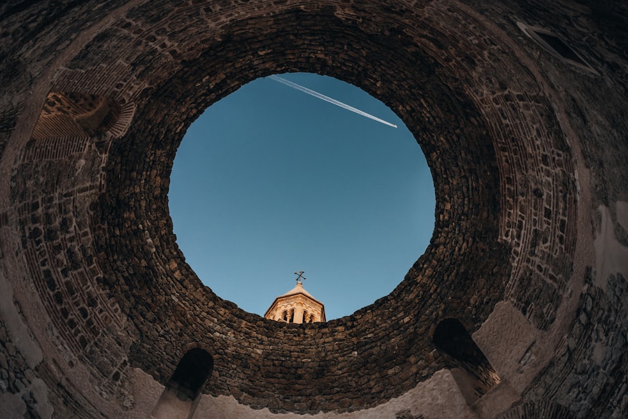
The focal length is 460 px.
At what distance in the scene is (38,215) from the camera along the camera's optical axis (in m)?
6.44

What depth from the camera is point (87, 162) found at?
277 inches

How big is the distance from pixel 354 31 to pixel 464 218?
3622 millimetres

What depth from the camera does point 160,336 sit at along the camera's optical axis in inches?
302

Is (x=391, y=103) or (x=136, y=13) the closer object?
(x=136, y=13)

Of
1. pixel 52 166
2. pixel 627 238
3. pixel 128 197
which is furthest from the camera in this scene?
pixel 128 197

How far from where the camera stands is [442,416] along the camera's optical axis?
692 cm

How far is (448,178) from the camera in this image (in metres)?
8.01

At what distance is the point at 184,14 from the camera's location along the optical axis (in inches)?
249

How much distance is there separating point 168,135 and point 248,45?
2056 mm

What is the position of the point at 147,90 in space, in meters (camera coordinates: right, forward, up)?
(-2.62, 7.19, 1.87)

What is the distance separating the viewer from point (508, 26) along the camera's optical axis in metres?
5.15

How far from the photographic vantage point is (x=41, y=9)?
169 inches

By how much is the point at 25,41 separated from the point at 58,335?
3.92 m

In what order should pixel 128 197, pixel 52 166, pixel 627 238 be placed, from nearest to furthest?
pixel 627 238, pixel 52 166, pixel 128 197

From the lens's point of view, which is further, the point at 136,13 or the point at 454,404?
the point at 454,404

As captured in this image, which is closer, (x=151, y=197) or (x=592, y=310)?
(x=592, y=310)

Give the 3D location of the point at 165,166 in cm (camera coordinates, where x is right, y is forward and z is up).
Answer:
(-262, 808, 76)

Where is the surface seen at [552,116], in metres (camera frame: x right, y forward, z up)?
(3.04, 5.80, 1.18)

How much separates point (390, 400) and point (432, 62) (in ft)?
18.0

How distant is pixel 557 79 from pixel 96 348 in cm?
717

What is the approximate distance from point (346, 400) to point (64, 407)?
4244mm

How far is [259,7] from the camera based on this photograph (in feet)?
22.1
